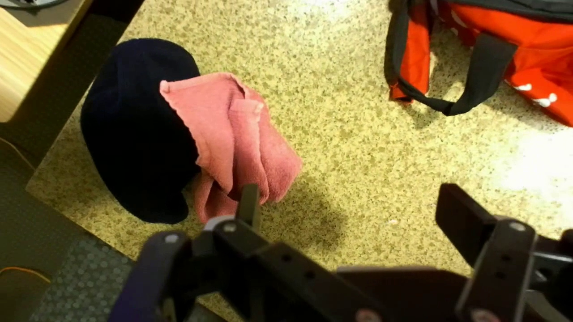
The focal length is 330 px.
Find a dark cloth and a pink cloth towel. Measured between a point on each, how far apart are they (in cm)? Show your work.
Dark cloth: pixel (140, 143), depth ≈ 35.0 cm
Pink cloth towel: pixel (247, 155), depth ≈ 38.0 cm
Offset across the image ≈ 11.2 cm
Depth offset = 38.0 - 35.0 = 3.0 cm
Distance = sqrt(offset across the image^2 + depth offset^2) = sqrt(11.2^2 + 3.0^2) = 11.6 cm
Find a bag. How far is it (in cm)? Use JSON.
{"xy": [516, 30], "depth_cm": 29.8}
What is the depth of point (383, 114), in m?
0.417
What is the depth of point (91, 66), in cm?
127.5
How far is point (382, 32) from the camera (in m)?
0.390
